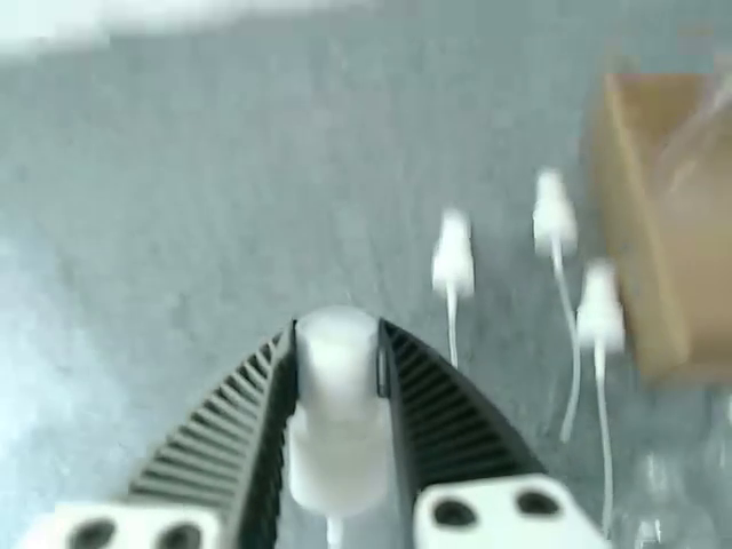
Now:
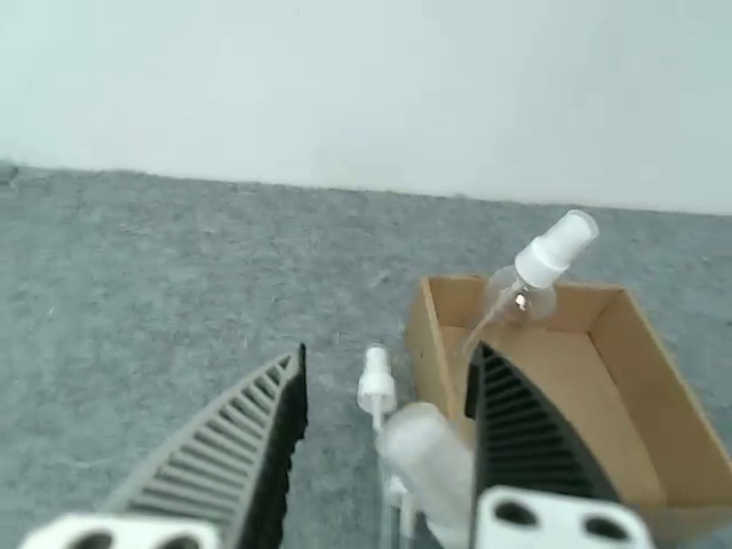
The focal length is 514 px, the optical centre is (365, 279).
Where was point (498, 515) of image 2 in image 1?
on the gripper
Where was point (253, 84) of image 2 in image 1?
out of view
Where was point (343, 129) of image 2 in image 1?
out of view
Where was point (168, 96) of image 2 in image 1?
out of view
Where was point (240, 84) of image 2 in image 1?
out of view
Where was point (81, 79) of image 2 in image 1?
out of view
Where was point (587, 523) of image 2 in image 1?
on the gripper
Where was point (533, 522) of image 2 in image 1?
on the gripper
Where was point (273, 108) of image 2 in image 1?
out of view
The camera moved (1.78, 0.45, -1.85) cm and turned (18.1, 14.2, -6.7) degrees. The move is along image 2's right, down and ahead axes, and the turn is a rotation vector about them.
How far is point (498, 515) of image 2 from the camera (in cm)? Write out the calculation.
In image 1: it moves with the camera, so can't triangulate
Estimated depth: about 7.5 cm
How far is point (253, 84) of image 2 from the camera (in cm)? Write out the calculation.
In image 1: out of view, so can't triangulate
Estimated depth: about 42.9 cm
